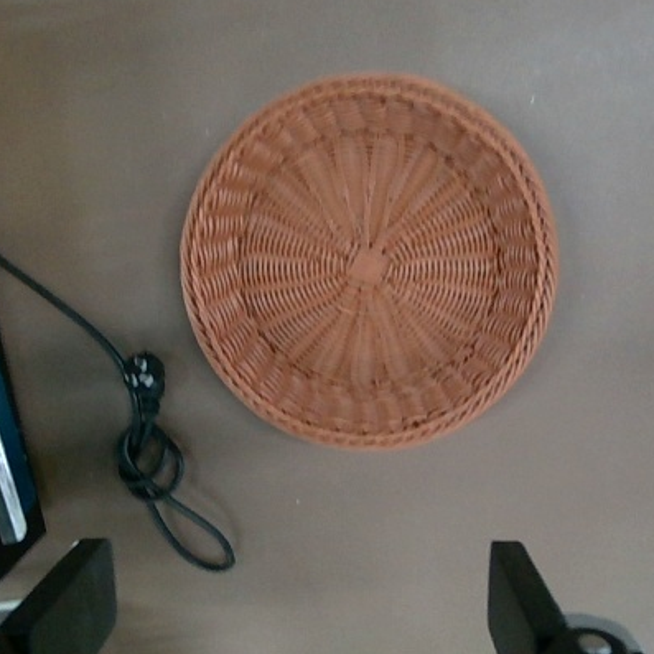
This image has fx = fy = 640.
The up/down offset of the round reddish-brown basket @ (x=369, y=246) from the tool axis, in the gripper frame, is 2.9 inches up.
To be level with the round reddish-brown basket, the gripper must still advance 15.1 inches.
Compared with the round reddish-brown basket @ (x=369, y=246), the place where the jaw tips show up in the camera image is lower.
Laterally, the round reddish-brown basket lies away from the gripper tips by 1.1 inches to the right.
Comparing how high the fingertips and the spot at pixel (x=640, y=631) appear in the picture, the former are higher.
